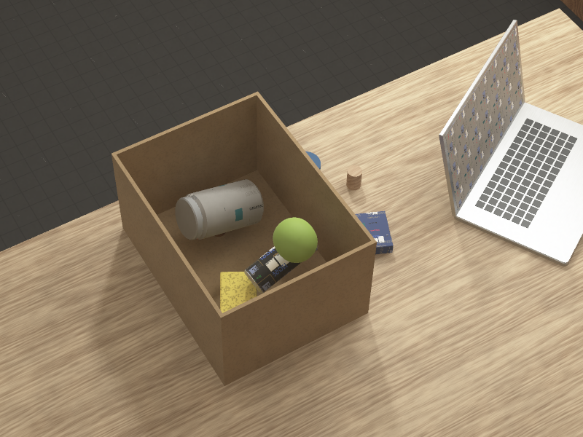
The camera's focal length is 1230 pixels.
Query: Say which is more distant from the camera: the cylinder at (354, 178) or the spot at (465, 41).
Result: spot at (465, 41)
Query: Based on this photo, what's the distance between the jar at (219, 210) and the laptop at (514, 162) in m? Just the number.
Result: 0.62
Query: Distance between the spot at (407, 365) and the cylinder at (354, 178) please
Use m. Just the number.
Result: 0.41
